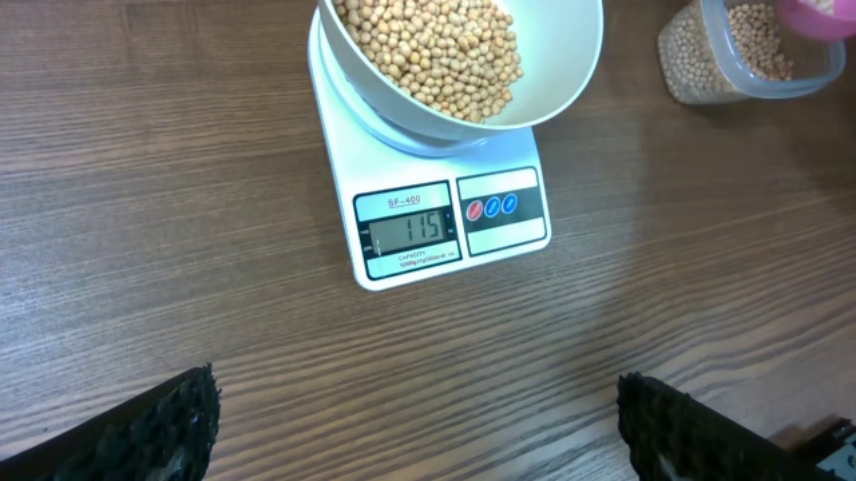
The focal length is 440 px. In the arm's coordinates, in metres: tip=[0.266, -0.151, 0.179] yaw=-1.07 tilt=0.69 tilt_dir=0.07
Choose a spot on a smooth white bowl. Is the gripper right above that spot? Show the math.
Smooth white bowl: at (557, 27)
Going straight down, the gripper lands at: (326, 340)
Offset right in the image ≈ 0.126 m
Offset up in the image ≈ 0.200 m
Image right, in the arm's axes = (cos(yaw), sin(yaw)) = (cos(-1.07), sin(-1.07)) = (0.480, -0.877)
Image up, in the arm's axes = (-sin(yaw), cos(yaw)) = (0.877, 0.480)
Move = offset right · image right + offset up · image up = 0.126 · (0.480, -0.877) + 0.200 · (0.877, 0.480) = (0.236, -0.015) m
Goal = tip + move = (0.266, -0.151) + (0.236, -0.015) = (0.502, -0.166) m
Distance to move = √(0.236² + (-0.015)²) = 0.236 m
Lined up (within 0.02 m)? 0.236 ≥ 0.02, so no
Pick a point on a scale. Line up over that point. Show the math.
Scale: at (444, 198)
Going straight down, the gripper lands at: (326, 340)
Offset right in the image ≈ 0.071 m
Offset up in the image ≈ 0.094 m
Image right, in the arm's axes = (cos(yaw), sin(yaw)) = (cos(-1.07), sin(-1.07)) = (0.480, -0.877)
Image up, in the arm's axes = (-sin(yaw), cos(yaw)) = (0.877, 0.480)
Move = offset right · image right + offset up · image up = 0.071 · (0.480, -0.877) + 0.094 · (0.877, 0.480) = (0.117, -0.017) m
Goal = tip + move = (0.266, -0.151) + (0.117, -0.017) = (0.383, -0.168) m
Distance to move = √(0.117² + (-0.017)²) = 0.118 m
Lined up before moving (within 0.02 m)? 0.118 ≥ 0.02, so no
